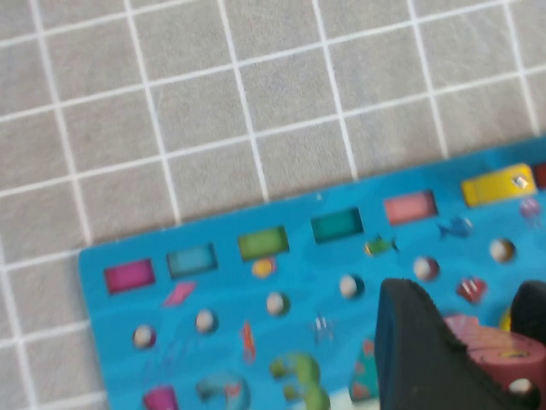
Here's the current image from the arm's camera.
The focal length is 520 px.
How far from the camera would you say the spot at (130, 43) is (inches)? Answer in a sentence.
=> The spot at (130, 43) lies at roughly 14.3 inches from the camera.
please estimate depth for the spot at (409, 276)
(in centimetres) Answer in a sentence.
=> In this image, the depth of the spot at (409, 276) is roughly 33.2 centimetres.
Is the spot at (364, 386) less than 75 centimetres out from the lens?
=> Yes.
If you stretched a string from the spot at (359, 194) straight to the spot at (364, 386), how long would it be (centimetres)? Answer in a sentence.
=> A straight line from the spot at (359, 194) to the spot at (364, 386) would be 12.1 centimetres long.
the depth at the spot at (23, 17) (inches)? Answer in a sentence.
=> In camera coordinates, the spot at (23, 17) has a depth of 14.6 inches.
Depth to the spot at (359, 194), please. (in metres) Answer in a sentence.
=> The spot at (359, 194) appears at a camera distance of 0.337 metres.
